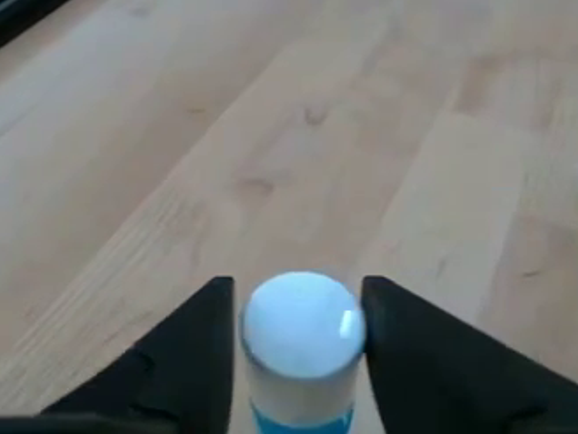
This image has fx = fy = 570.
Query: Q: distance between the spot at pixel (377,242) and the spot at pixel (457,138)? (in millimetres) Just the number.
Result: 72
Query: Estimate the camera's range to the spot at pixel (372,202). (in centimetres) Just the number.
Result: 24.0
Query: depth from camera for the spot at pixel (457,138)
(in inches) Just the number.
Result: 10.4
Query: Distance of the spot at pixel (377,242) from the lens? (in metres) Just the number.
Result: 0.226
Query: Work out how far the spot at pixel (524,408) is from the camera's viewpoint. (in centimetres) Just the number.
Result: 6.3
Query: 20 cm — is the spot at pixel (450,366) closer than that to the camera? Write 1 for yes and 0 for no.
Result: 1
